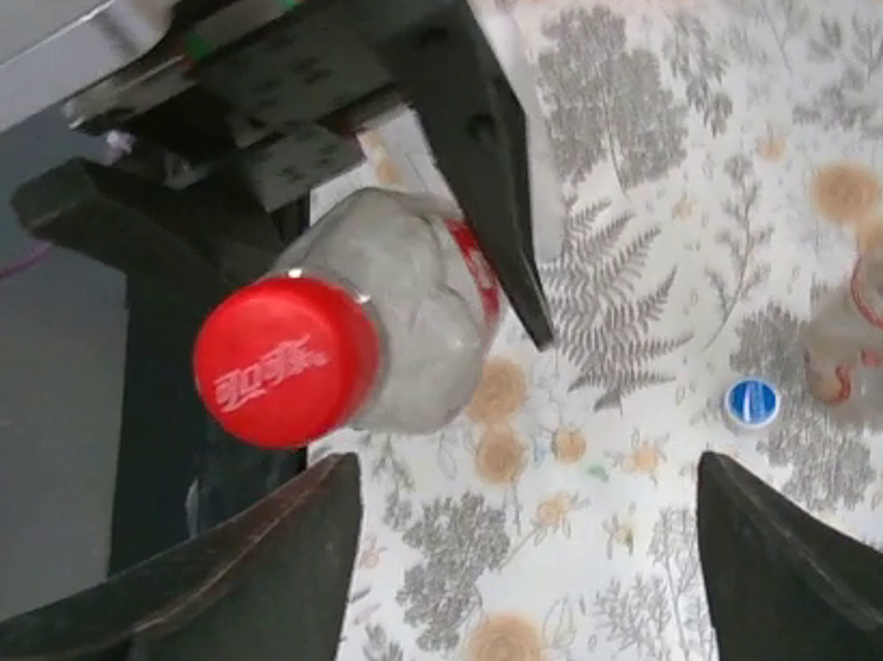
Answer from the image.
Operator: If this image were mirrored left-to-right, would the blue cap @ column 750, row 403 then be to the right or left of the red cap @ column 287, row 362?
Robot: left
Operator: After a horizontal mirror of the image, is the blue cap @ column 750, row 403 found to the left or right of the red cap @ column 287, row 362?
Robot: left
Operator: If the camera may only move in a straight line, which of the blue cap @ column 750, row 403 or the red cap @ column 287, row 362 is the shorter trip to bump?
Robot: the red cap
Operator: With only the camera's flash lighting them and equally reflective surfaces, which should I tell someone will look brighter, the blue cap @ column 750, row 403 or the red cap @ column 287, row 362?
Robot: the red cap
